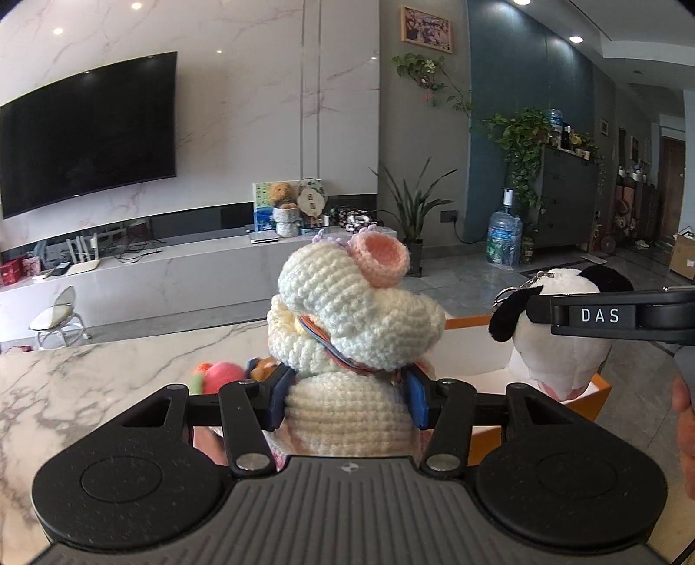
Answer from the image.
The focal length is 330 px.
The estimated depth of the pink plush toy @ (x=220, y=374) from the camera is 38 centimetres.
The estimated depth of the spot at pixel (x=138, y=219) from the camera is 147 centimetres.
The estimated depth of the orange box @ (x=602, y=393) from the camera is 27 centimetres.
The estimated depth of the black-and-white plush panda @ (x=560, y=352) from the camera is 18 centimetres.
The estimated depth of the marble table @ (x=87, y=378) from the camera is 43 centimetres.
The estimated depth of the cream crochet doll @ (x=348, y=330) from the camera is 11 centimetres.
